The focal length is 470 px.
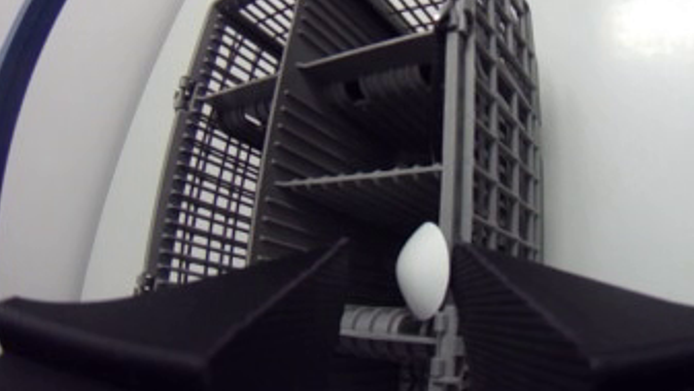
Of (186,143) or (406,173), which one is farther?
(186,143)

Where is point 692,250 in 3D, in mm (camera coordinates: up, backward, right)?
(-30, -168, 153)

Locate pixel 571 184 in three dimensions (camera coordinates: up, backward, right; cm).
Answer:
(0.3, -21.2, 11.0)

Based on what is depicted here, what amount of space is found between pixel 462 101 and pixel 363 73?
0.06 metres

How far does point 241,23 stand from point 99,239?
0.39 m

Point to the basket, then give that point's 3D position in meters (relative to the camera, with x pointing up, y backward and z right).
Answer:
(377, 87), at (0.044, -0.185, 0.012)

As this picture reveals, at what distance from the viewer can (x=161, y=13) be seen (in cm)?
54.9

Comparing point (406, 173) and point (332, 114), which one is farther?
point (332, 114)

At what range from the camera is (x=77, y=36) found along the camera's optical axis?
1.539 feet

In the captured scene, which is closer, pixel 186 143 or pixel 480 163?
pixel 480 163

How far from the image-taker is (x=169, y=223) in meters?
0.21

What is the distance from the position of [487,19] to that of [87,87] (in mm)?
507

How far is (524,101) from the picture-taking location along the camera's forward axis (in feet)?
0.58

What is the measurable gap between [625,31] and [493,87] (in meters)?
0.13

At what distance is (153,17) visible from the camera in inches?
21.30

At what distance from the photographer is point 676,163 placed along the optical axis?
181mm

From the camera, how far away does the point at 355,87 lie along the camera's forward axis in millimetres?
194

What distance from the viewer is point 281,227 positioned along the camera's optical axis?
17.3 cm
